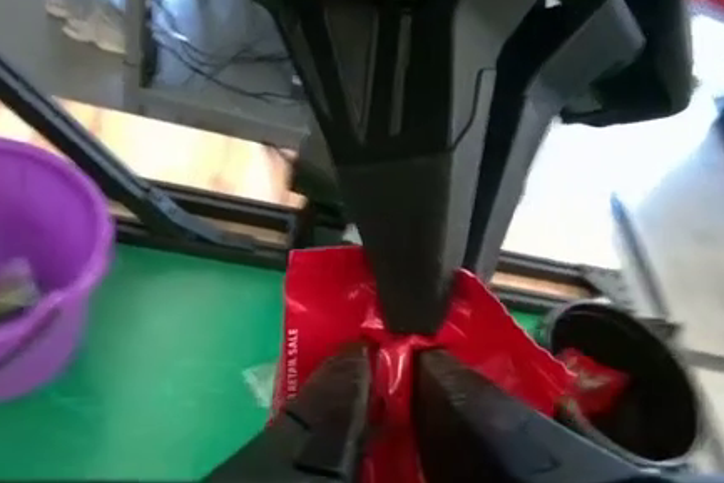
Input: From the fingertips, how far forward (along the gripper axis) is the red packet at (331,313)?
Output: 0.7 cm
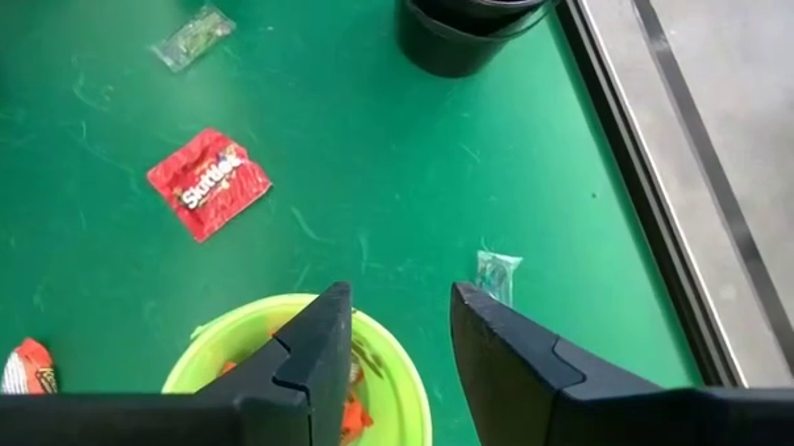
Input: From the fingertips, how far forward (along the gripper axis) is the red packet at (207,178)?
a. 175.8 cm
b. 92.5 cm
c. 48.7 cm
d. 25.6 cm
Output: d. 25.6 cm
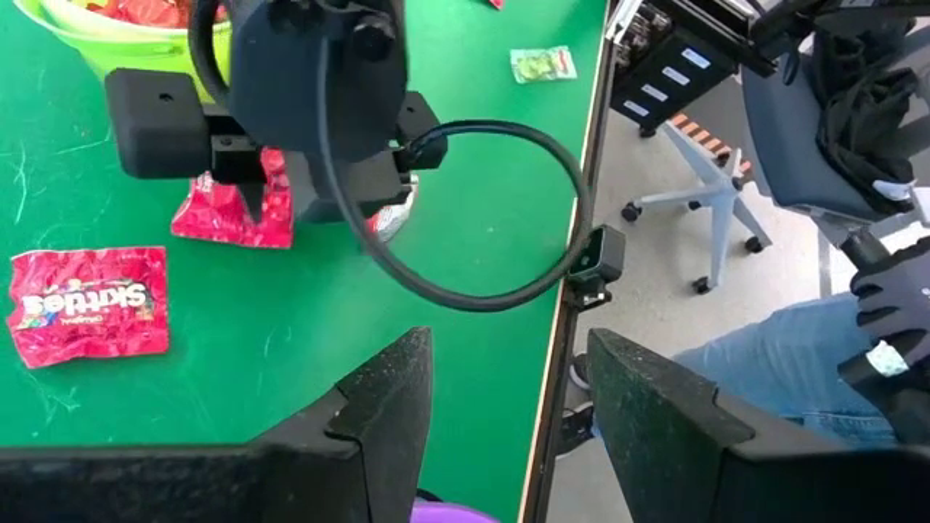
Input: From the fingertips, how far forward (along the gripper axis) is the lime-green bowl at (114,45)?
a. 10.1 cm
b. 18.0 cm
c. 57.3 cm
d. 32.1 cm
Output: b. 18.0 cm
